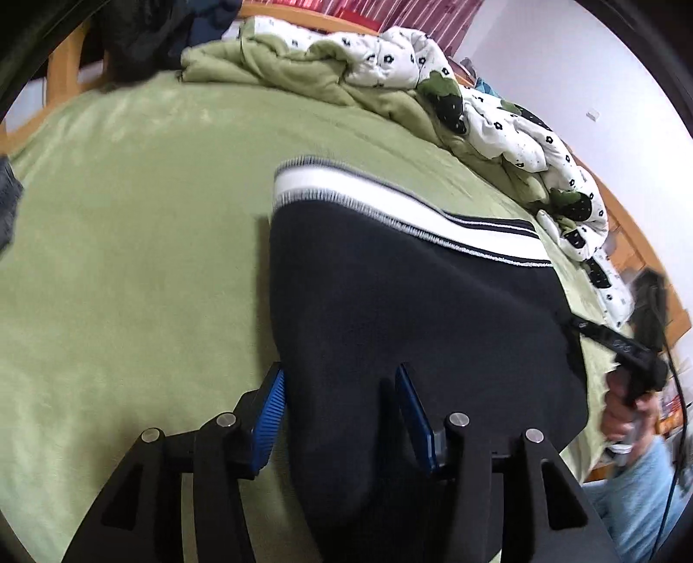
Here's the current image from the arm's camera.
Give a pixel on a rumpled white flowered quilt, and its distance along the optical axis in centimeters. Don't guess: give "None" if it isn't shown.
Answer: (x=497, y=108), 57 centimeters
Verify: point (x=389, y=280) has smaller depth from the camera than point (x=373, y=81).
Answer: Yep
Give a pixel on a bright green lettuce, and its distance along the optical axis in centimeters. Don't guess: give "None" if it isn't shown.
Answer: None
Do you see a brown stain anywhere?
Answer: Nope
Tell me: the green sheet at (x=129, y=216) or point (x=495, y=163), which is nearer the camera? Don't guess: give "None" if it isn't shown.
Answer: The green sheet at (x=129, y=216)
